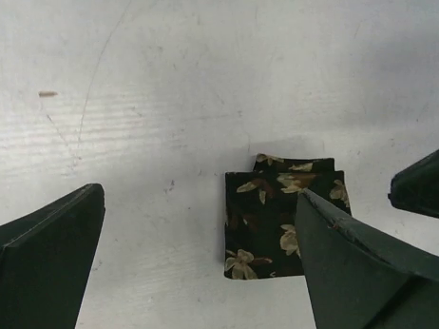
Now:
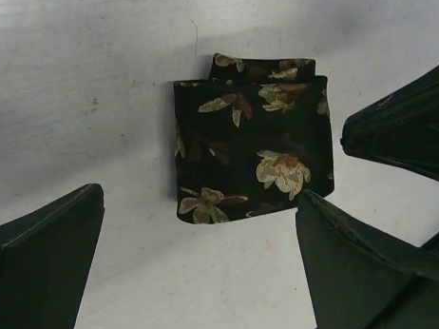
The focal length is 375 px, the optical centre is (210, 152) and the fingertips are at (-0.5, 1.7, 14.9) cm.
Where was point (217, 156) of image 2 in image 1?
[248, 225]
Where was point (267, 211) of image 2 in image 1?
[288, 274]
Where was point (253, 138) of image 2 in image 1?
[277, 214]
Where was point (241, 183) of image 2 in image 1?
[267, 248]
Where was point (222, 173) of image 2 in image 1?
[252, 238]
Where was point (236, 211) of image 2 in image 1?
[263, 270]
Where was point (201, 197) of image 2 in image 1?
[238, 257]
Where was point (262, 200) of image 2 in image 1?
[284, 264]
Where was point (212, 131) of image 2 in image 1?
[246, 206]
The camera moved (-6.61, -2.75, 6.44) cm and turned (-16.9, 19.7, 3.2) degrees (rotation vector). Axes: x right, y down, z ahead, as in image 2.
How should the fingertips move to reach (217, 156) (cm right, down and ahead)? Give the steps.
In image 1: (248, 225)
Lens distortion: small
Corrected for the turn = (248, 225) rotated by (16.9, -19.7, -3.2) degrees = (117, 114)
Shift in x = 117 - 217 = -100 px
Pixels from centre = 117 - 210 = -93 px
Depth = (focal length * move right - pixels from centre * move ahead) / shift = (375 * (-6.61) - (-93) * 6.44) / (-100) = (-2478.75 - (-598.92)) / (-100) = -1879.83 / (-100) = 18.8 cm
Right of the camera = (x - centre x) * depth / focal length = (217 - 210) * 18.8 / 375 = 0.4 cm
Down from the camera = (y - centre y) * depth / focal length = (156 - 152) * 18.8 / 375 = 0.2 cm
From the fingertips = (right, down, depth) - fingertips = (0.4, 0.2, 18.8) - (-0.5, 1.7, 14.9) = (0.9, -1.5, 3.9) cm
Between the fingers? no
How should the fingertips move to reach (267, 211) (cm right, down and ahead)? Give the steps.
In image 1: (288, 274)
Lens distortion: small
Corrected for the turn = (288, 274) rotated by (16.9, -19.7, -3.2) degrees = (159, 157)
Shift in x = 159 - 267 = -108 px
Pixels from centre = 159 - 210 = -51 px
Depth = (focal length * move right - pixels from centre * move ahead) / shift = (375 * (-6.61) - (-51) * 6.44) / (-108) = (-2478.75 - (-328.44)) / (-108) = -2150.31 / (-108) = 19.9 cm
Right of the camera = (x - centre x) * depth / focal length = (267 - 210) * 19.9 / 375 = 3.0 cm
Down from the camera = (y - centre y) * depth / focal length = (211 - 152) * 19.9 / 375 = 3.1 cm
From the fingertips = (right, down, depth) - fingertips = (3.0, 3.1, 19.9) - (-0.5, 1.7, 14.9) = (3.5, 1.4, 5.0) cm
Between the fingers? no
